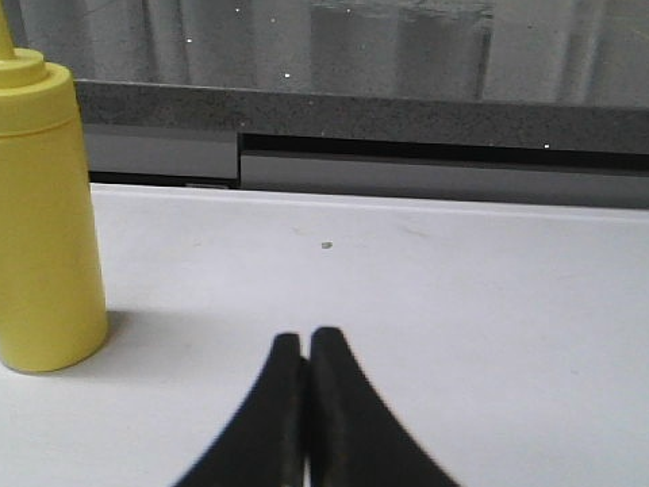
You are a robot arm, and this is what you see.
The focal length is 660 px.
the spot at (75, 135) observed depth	13.0 inches
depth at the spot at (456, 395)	14.9 inches
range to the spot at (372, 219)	22.0 inches
